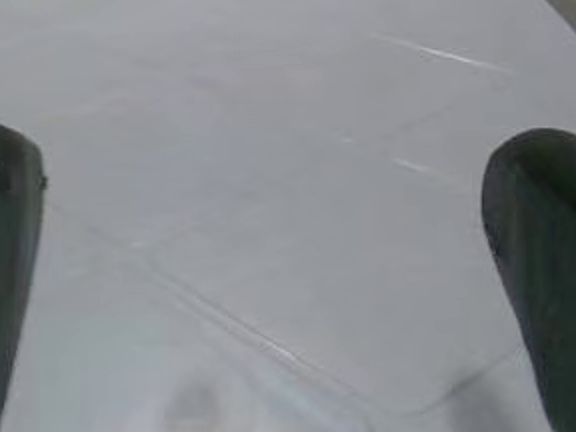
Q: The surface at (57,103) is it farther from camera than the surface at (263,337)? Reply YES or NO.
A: YES
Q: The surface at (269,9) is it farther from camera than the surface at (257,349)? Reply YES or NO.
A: YES
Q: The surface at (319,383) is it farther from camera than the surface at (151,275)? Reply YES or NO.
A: NO
